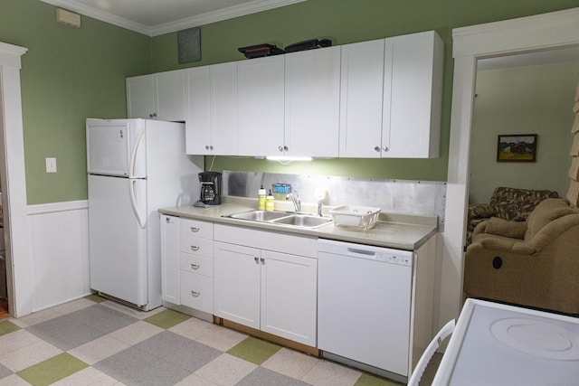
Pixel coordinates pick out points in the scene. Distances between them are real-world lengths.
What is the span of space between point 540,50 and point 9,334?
4.12 metres

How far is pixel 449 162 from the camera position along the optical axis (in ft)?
8.61

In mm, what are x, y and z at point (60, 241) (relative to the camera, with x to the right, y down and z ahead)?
(-2027, 432, 3443)

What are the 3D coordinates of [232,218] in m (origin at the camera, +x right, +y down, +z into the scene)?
(-0.44, 0.19, 2.96)

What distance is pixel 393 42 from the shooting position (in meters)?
2.44

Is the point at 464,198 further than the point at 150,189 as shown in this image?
No

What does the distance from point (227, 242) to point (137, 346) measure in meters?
0.95

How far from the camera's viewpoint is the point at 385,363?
232 cm

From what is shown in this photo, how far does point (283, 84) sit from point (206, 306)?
6.01 feet

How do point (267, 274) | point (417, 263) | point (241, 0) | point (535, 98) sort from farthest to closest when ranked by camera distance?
point (535, 98) > point (241, 0) > point (267, 274) > point (417, 263)

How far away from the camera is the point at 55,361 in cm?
255

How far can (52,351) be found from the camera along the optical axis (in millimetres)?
2682

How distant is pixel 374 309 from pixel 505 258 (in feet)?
6.01

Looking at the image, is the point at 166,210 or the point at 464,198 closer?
the point at 464,198

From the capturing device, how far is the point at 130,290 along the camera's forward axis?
3350 millimetres

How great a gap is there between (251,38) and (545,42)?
7.23ft

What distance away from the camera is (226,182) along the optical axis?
377cm

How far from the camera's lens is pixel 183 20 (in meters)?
3.75

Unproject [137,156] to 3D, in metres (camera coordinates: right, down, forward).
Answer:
(-1.24, -0.30, 3.19)

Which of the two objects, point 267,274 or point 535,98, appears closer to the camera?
point 267,274

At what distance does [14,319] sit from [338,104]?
3087 mm

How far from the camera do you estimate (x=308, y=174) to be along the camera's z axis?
323cm

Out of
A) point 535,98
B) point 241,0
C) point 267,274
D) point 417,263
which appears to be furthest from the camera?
point 535,98
